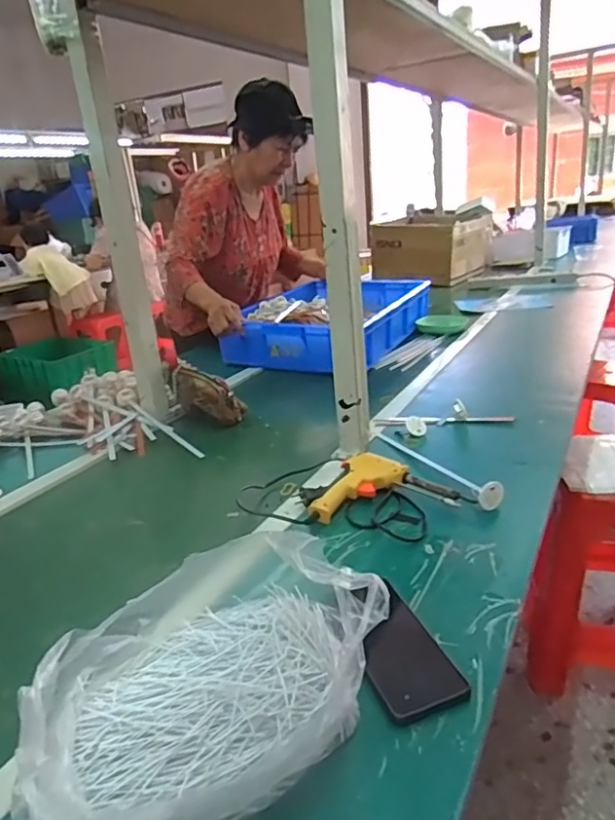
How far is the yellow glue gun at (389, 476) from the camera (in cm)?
80.6
